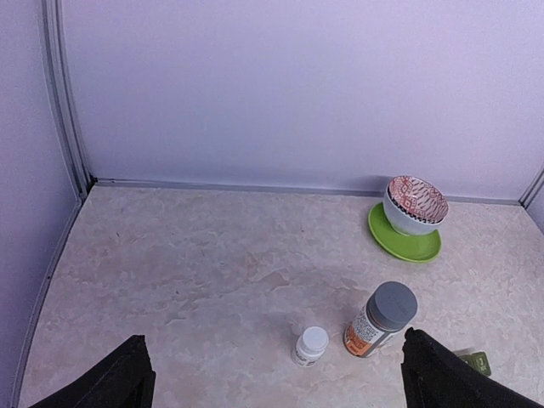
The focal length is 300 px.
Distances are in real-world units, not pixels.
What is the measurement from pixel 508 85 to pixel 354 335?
0.598 m

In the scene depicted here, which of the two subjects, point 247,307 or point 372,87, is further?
point 372,87

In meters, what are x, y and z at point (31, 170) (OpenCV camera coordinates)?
(-0.379, -0.054, 0.364)

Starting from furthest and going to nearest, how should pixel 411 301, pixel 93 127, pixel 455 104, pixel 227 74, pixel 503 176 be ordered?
pixel 503 176
pixel 455 104
pixel 93 127
pixel 227 74
pixel 411 301

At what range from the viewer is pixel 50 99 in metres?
0.389

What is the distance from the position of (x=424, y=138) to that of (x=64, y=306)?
0.691 metres

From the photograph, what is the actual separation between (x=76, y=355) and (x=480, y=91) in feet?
2.653

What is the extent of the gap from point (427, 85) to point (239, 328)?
0.509 metres

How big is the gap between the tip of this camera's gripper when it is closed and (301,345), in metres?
0.234

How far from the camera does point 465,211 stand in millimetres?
612

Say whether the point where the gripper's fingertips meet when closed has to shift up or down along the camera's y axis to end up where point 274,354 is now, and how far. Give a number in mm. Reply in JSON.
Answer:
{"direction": "down", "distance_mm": 131}

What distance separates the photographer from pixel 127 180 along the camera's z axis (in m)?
0.550

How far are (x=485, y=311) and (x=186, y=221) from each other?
53.7 centimetres

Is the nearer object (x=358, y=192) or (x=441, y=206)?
(x=441, y=206)

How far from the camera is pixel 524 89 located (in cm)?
47.5

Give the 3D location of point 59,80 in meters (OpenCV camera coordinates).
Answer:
(-0.355, -0.207, 0.383)

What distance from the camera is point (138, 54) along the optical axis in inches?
15.49

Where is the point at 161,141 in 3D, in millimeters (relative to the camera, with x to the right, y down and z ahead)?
(-200, -112, 503)

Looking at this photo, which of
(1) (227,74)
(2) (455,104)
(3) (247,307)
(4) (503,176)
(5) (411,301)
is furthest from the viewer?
(4) (503,176)

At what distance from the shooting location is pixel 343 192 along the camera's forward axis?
61.0 cm

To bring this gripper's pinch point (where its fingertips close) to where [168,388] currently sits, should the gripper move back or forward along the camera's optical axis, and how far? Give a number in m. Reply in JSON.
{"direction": "forward", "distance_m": 0.188}

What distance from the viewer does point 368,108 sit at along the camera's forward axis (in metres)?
0.499

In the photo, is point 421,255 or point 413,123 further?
point 413,123

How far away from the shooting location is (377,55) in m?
0.434

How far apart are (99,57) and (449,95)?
627mm

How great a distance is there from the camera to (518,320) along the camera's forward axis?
0.394 metres

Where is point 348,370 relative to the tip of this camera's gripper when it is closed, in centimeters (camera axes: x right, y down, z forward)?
(9.2, 15.5, 23.3)
